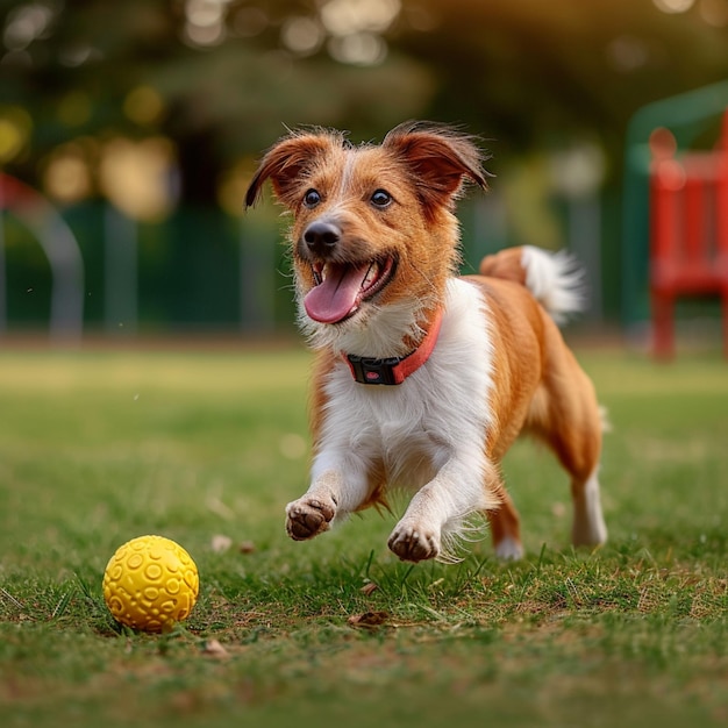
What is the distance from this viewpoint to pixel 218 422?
1020cm

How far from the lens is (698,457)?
7859 mm

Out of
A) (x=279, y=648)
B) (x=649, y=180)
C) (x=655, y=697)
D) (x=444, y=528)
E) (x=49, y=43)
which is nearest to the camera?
(x=655, y=697)

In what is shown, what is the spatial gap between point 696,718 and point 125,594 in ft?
6.00

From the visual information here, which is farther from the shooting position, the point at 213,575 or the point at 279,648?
the point at 213,575

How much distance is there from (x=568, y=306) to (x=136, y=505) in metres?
2.54

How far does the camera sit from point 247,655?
332 cm

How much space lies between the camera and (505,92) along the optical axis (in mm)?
29281

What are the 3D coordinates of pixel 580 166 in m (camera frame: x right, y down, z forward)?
(6.68, -6.07, 36.72)

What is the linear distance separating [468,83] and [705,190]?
13.1 m

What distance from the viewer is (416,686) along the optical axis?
2.87 metres

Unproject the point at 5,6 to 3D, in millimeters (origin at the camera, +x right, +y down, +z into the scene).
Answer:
(-8539, -8511, 28391)

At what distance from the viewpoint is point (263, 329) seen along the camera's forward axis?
1087 inches

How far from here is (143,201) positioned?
3291 centimetres

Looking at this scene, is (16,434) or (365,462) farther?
(16,434)

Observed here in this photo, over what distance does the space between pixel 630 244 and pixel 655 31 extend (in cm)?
1287

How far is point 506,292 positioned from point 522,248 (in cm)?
76

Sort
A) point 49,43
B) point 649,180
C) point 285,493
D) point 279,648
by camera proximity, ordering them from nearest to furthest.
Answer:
1. point 279,648
2. point 285,493
3. point 649,180
4. point 49,43

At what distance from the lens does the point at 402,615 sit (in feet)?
12.4

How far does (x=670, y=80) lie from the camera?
2986cm

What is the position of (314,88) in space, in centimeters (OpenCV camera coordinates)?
(-110, -615, 2666)

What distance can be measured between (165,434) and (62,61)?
21321 mm
